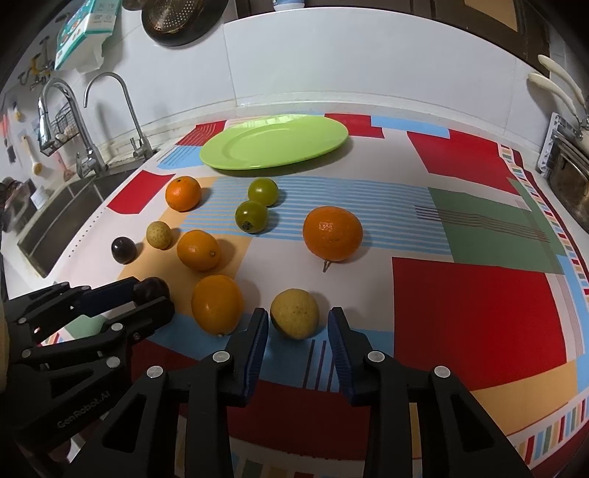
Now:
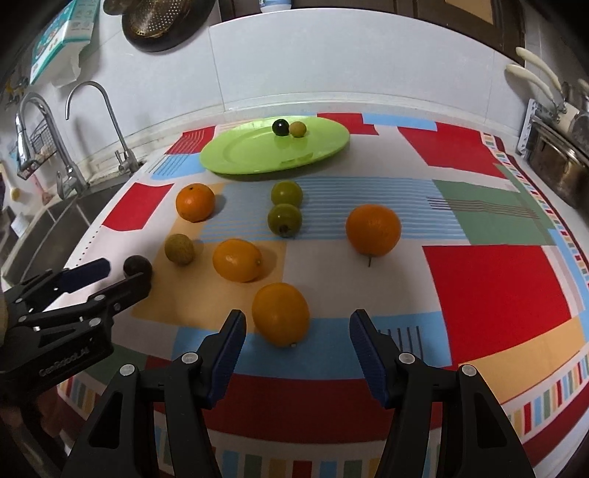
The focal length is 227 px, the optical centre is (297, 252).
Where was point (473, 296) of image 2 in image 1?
[440, 321]
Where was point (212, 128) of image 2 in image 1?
[223, 122]
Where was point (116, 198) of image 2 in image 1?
[124, 183]
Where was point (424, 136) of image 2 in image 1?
[433, 143]
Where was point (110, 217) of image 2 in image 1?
[115, 200]
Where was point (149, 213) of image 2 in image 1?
[148, 200]
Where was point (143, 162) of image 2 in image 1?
[157, 150]
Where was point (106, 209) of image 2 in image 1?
[114, 193]
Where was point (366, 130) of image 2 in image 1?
[372, 132]
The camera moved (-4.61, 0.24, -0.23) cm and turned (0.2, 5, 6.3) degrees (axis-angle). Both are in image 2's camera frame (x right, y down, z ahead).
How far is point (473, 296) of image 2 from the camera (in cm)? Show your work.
Match in image 1: (440, 321)
Lens distortion: too large to triangulate
Depth ≈ 13.2 cm
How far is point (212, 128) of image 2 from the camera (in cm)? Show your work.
Match in image 1: (223, 122)
Lens distortion: too large to triangulate
Depth ≈ 39.3 cm
